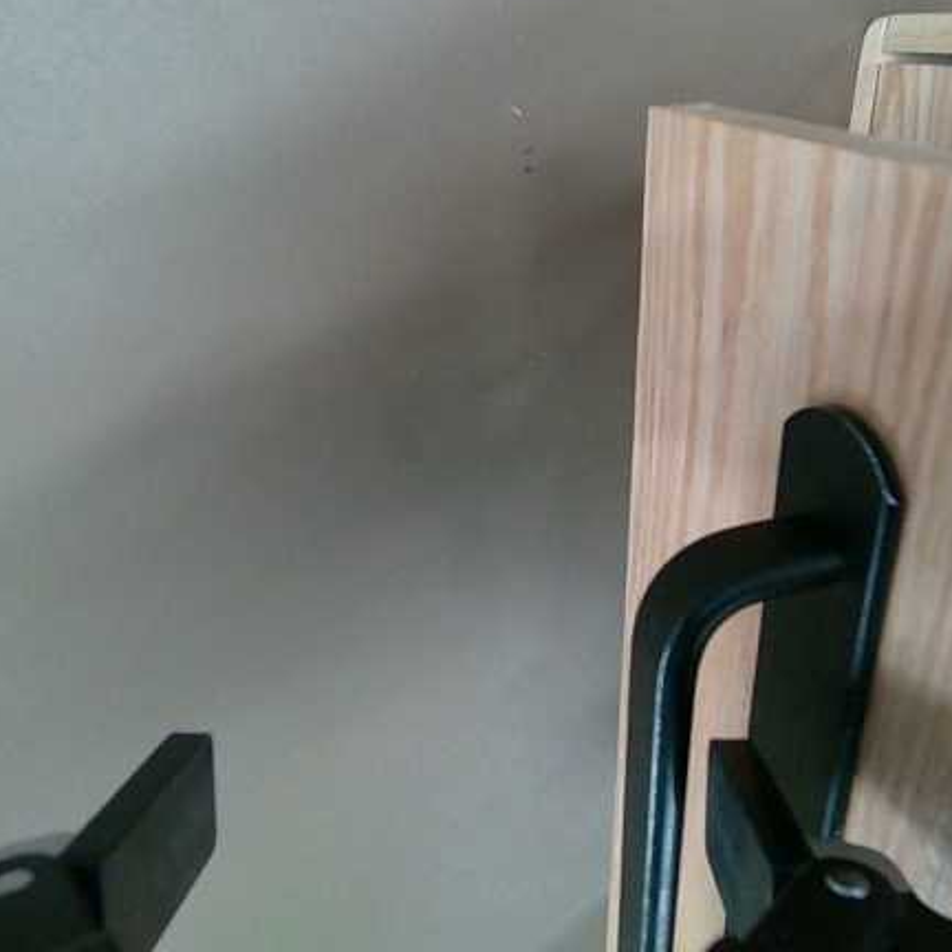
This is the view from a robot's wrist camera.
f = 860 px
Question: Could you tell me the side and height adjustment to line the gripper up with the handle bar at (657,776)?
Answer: 0.036 m right, 0.005 m down

